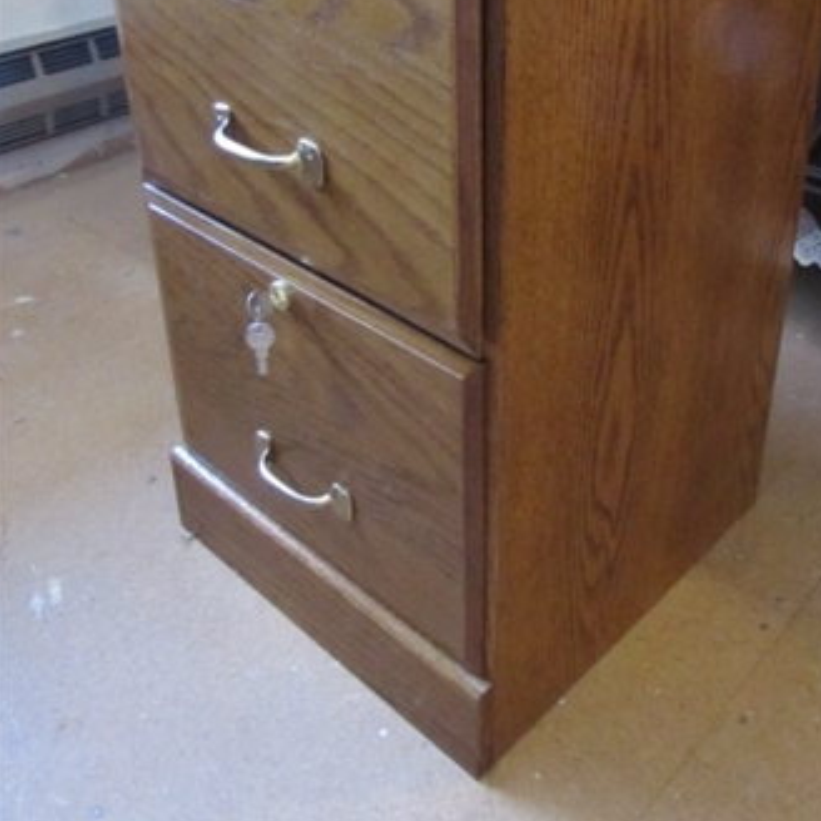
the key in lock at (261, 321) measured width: 2.6 cm
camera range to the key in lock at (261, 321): 100.4 cm
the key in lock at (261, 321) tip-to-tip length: 7.3 cm
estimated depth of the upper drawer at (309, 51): 86.2 cm
